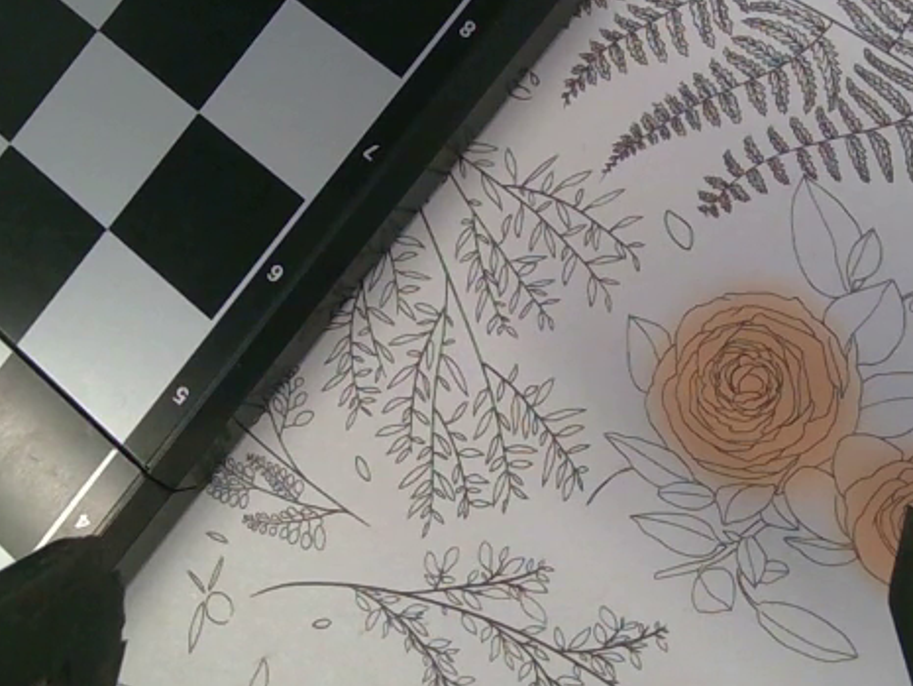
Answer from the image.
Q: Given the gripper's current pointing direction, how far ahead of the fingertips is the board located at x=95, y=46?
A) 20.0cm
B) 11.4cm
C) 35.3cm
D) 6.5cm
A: B)
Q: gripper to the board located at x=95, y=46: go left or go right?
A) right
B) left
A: B)
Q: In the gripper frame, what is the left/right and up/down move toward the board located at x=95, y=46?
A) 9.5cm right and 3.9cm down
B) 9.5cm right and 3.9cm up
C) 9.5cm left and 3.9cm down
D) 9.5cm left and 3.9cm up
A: D)
